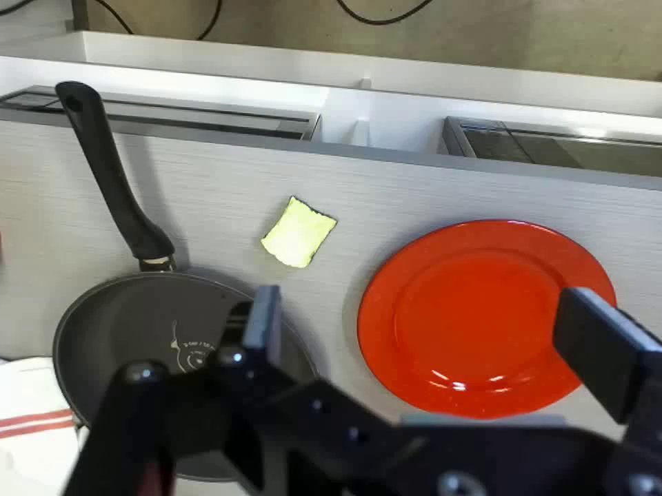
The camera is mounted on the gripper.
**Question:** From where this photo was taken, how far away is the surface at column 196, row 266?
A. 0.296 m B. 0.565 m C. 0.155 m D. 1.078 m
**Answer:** B

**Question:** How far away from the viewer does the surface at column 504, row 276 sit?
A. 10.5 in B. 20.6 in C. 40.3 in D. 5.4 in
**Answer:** B

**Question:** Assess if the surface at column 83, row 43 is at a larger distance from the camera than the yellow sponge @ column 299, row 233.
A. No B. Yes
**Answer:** B

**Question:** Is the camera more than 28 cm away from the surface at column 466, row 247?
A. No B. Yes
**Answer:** B

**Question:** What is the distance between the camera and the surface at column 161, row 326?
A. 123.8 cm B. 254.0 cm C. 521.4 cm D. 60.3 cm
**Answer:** D

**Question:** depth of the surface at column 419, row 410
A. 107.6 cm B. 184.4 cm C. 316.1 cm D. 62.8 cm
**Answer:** D

